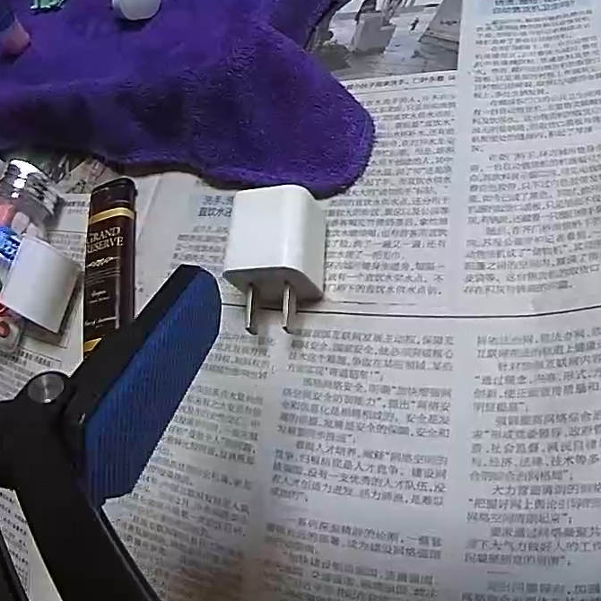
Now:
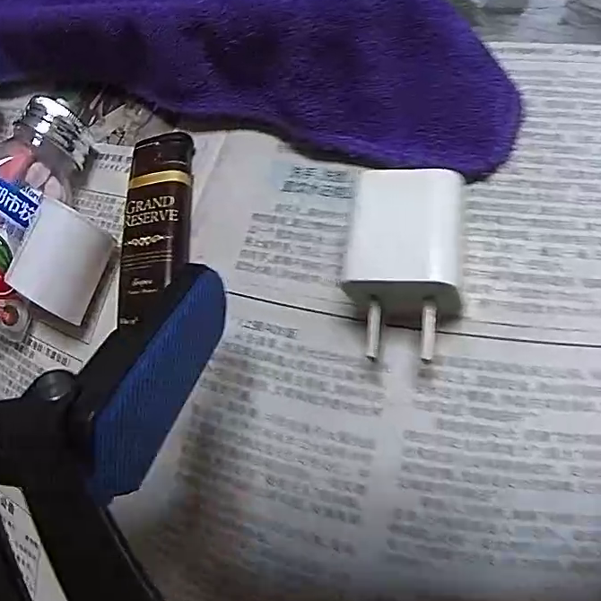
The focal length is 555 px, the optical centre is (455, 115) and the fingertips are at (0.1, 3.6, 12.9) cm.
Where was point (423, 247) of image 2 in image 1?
[278, 246]
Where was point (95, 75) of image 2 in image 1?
[58, 140]
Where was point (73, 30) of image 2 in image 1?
[38, 106]
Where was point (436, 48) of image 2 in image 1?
[299, 92]
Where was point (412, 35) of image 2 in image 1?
[279, 84]
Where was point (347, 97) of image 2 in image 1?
[237, 138]
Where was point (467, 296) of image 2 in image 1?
[326, 283]
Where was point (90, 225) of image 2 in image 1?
[61, 256]
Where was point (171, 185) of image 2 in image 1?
[118, 219]
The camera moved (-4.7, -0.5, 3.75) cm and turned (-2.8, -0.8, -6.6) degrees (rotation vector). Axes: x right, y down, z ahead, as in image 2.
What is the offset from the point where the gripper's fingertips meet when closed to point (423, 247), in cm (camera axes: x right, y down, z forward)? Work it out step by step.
Same point in image 1: (278, 246)
Lens distortion: too large to triangulate
Depth by eye ≈ 11.8 cm
Right of the camera = (x − centre x) × depth / focal length = (423 − 455) × 11.8 / 555 = -0.7 cm
Down from the camera = (y − centre y) × depth / focal length = (247 − 115) × 11.8 / 555 = 2.8 cm
Offset = (right, down, depth) − fingertips = (-0.7, 2.8, 11.8) − (0.1, 3.6, 12.9) = (-0.8, -0.8, -1.1) cm
Between the fingers? maybe
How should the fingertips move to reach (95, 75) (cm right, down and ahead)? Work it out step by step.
Same point in image 1: (58, 140)
Lens distortion: too large to triangulate
Depth by eye ≈ 18.2 cm
Right of the camera ≈ -14.0 cm
Down from the camera ≈ -1.5 cm
Offset = (right, down, depth) − fingertips = (-14.0, -1.5, 18.2) − (0.1, 3.6, 12.9) = (-14.1, -5.1, 5.3) cm
Between the fingers? no
